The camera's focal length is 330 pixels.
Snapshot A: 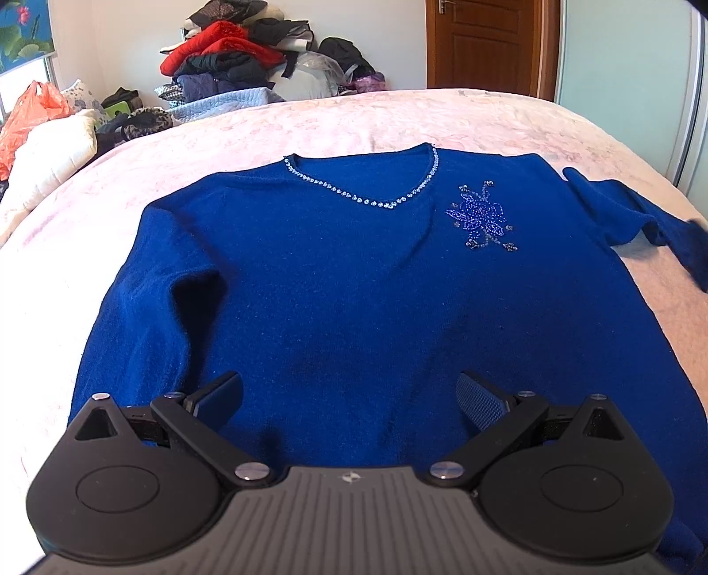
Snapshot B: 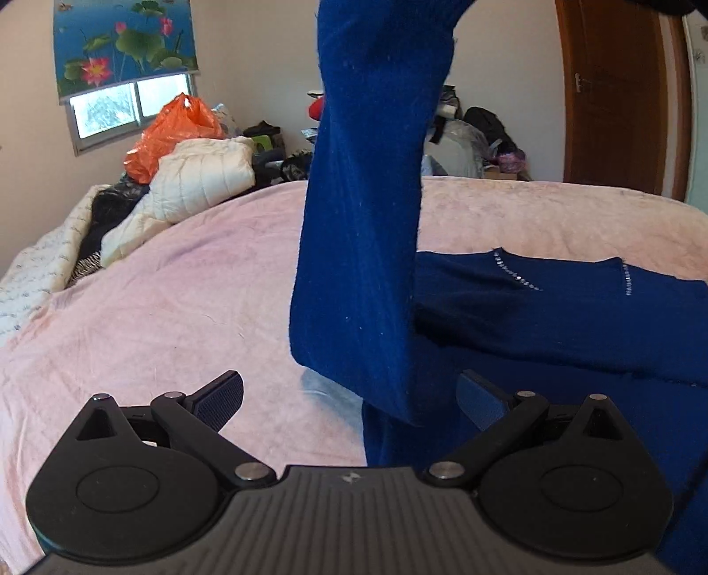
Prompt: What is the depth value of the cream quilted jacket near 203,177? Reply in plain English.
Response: Measured from the camera, the cream quilted jacket near 203,177 is 73.6 centimeters away.

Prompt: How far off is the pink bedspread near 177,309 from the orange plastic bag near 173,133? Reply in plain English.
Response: The orange plastic bag near 173,133 and the pink bedspread near 177,309 are 86.6 centimeters apart.

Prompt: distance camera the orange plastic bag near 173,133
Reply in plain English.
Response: The orange plastic bag near 173,133 is at a depth of 90.8 centimeters.

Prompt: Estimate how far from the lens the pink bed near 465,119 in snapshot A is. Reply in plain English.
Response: The estimated depth of the pink bed near 465,119 in snapshot A from the camera is 50.6 centimeters.

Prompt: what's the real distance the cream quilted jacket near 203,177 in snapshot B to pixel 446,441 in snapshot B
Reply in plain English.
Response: The estimated distance from pixel 446,441 in snapshot B to the cream quilted jacket near 203,177 in snapshot B is 79.2 centimeters.

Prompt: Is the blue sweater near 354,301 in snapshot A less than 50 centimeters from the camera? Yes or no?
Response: Yes.

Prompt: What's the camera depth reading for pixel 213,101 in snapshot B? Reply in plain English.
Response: The camera sees pixel 213,101 in snapshot B at a depth of 227.6 centimeters.

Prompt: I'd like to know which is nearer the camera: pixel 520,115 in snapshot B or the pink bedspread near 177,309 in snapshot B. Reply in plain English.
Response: Weighing pixel 520,115 in snapshot B against the pink bedspread near 177,309 in snapshot B for camera distance, the nearer is the pink bedspread near 177,309 in snapshot B.

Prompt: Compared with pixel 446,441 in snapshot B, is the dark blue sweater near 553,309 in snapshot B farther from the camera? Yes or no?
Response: Yes.

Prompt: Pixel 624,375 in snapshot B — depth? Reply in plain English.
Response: Relative to the camera, pixel 624,375 in snapshot B sits at a depth of 20.3 centimeters.

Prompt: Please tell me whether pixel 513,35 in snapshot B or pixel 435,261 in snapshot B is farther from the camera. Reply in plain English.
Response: Measured from the camera, the farther of pixel 513,35 in snapshot B and pixel 435,261 in snapshot B is pixel 513,35 in snapshot B.

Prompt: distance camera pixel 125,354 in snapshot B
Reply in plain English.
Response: Pixel 125,354 in snapshot B is at a depth of 30.6 centimeters.

